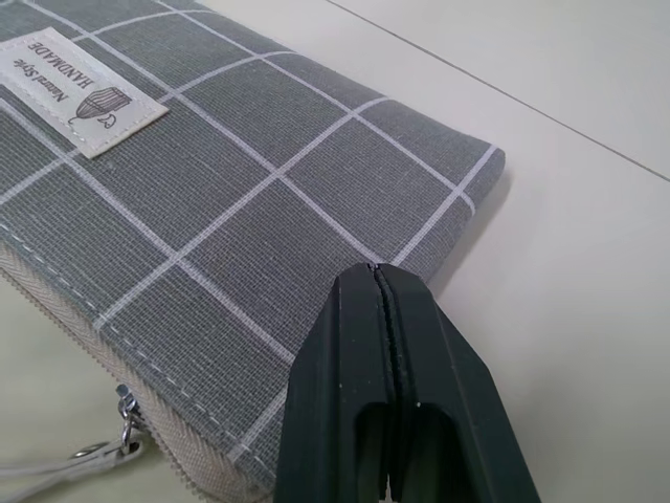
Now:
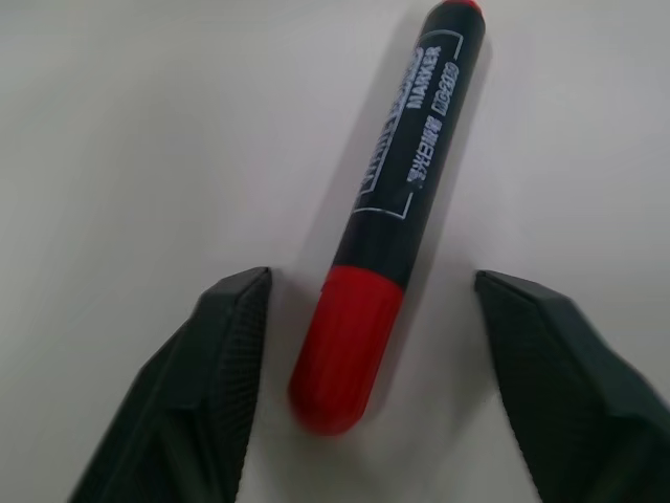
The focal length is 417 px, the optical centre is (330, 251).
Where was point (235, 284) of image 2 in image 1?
on the gripper
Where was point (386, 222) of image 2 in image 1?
moved
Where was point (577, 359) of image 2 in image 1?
on the gripper
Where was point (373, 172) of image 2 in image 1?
out of view
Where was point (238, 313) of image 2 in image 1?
on the gripper
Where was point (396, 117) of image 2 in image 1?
out of view
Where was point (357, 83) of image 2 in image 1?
out of view
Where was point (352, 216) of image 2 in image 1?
out of view
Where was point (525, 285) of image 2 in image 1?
on the gripper
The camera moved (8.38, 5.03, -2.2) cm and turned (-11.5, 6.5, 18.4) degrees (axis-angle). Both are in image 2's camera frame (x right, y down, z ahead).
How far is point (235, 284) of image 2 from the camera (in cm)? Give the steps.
Same point in image 1: it moves with the camera, so can't triangulate
Depth ≈ 8.5 cm
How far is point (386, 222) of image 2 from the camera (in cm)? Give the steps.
Same point in image 1: it moved, so can't triangulate
Depth ≈ 9.4 cm
